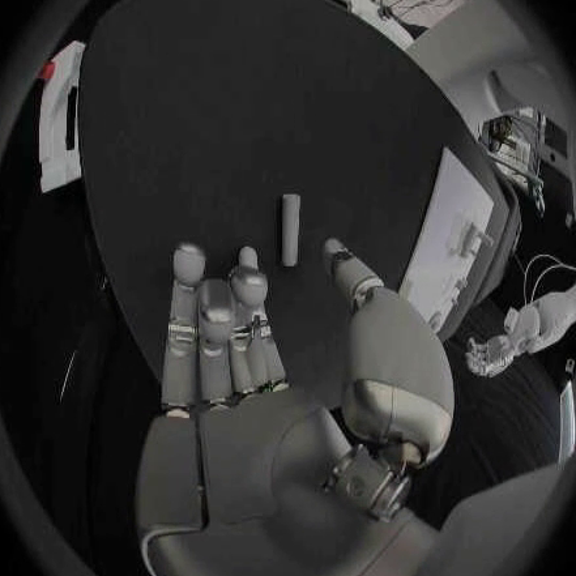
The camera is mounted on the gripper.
Could you figure out which of pixel 412,179 and the loose peg at 290,231 is farther away? pixel 412,179
Is pixel 173,209 farther from the camera than pixel 379,271, or is it the other way around? pixel 379,271
Pixel 281,327 or pixel 256,109: which one is farther away from the camera? pixel 281,327
Estimate the distance from the camera to pixel 304,218. In cm, please. Number only. 14.7
How far is pixel 226,243 from me, looking through this camera? In cm, please. Number only. 13.5
